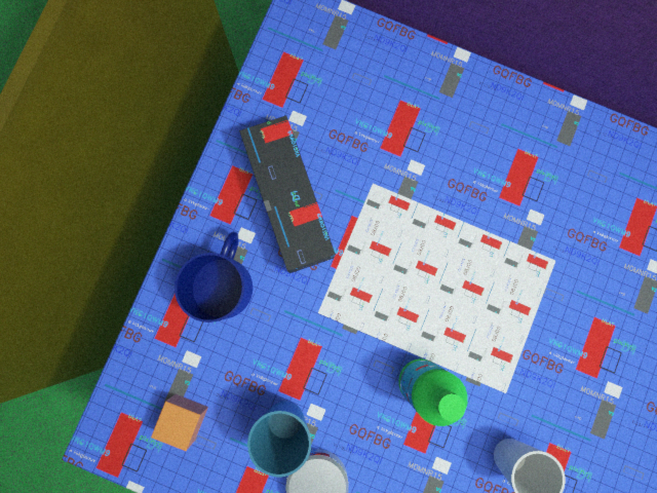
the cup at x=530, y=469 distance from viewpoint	68.3 cm
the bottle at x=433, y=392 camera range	57.8 cm
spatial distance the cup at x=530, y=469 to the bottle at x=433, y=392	23.5 cm
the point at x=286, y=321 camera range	71.8 cm
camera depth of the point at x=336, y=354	71.5 cm
